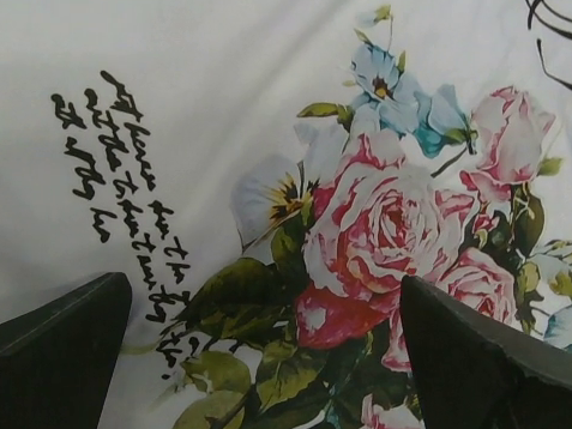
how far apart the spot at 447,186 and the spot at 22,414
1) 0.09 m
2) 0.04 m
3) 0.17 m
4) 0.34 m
3
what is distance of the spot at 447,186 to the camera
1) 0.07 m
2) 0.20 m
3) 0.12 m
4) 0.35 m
2
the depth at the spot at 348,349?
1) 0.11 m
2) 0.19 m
2
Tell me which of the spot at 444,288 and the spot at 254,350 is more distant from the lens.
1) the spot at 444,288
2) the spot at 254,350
1
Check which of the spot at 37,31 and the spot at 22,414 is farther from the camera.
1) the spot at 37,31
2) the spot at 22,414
1
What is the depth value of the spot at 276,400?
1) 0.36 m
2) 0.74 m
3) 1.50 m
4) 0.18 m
4
